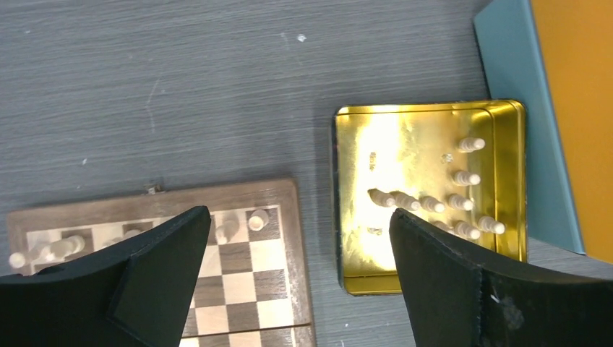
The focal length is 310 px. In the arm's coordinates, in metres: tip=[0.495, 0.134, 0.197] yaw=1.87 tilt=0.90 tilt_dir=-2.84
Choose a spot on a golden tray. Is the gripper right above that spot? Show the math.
Golden tray: at (397, 155)
Going straight down, the gripper lands at: (300, 200)
Gap right in the picture ≈ 0.100 m
Gap up in the picture ≈ 0.046 m
Picture right, in the arm's axes = (cos(yaw), sin(yaw)) = (cos(1.87), sin(1.87)) = (-0.295, 0.956)
Picture up, in the arm's axes = (-sin(yaw), cos(yaw)) = (-0.956, -0.295)
Move = gap right · picture right + gap up · picture up = 0.100 · (-0.295, 0.956) + 0.046 · (-0.956, -0.295) = (-0.073, 0.082) m
Goal = tip + move = (0.495, 0.134) + (-0.073, 0.082) = (0.422, 0.216) m
Distance to move = √((-0.073)² + 0.082²) = 0.110 m
Lined up (within 0.02 m)? 0.110 ≥ 0.02, so no
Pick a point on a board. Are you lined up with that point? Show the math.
Board: at (249, 307)
Going straight down, the gripper lands at: (300, 200)
Gap right in the picture ≈ -0.050 m
Gap up in the picture ≈ -0.106 m
Picture right, in the arm's axes = (cos(yaw), sin(yaw)) = (cos(1.87), sin(1.87)) = (-0.295, 0.956)
Picture up, in the arm's axes = (-sin(yaw), cos(yaw)) = (-0.956, -0.295)
Move = gap right · picture right + gap up · picture up = -0.050 · (-0.295, 0.956) + (-0.106) · (-0.956, -0.295) = (0.116, -0.017) m
Goal = tip + move = (0.495, 0.134) + (0.116, -0.017) = (0.611, 0.117) m
Distance to move = √(0.116² + (-0.017)²) = 0.117 m
Lined up (within 0.02 m)? 0.117 ≥ 0.02, so no
